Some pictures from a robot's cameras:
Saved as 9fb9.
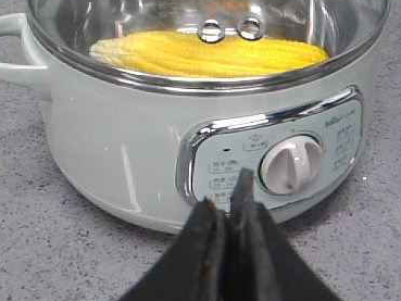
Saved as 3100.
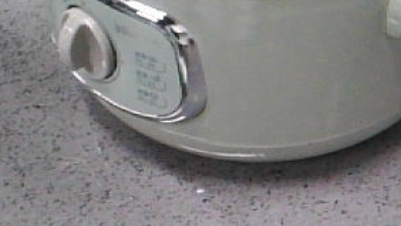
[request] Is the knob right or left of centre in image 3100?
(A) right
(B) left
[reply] B
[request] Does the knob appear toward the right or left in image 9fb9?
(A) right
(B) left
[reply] A
